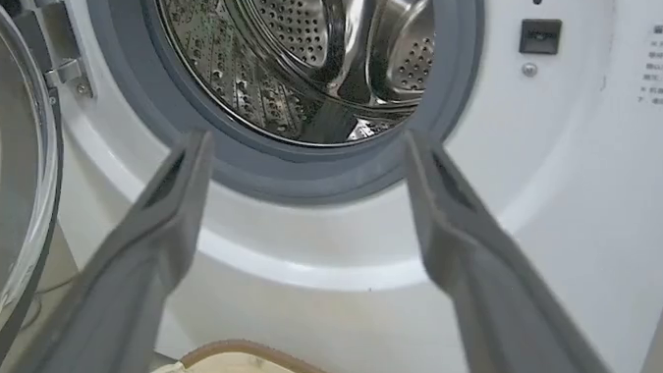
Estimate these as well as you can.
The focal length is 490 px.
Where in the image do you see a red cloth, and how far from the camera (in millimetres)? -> can't see any red cloth
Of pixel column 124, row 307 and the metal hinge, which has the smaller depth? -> pixel column 124, row 307
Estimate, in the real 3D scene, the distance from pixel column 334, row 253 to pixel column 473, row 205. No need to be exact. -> 377 mm
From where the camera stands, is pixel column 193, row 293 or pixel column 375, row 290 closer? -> pixel column 375, row 290
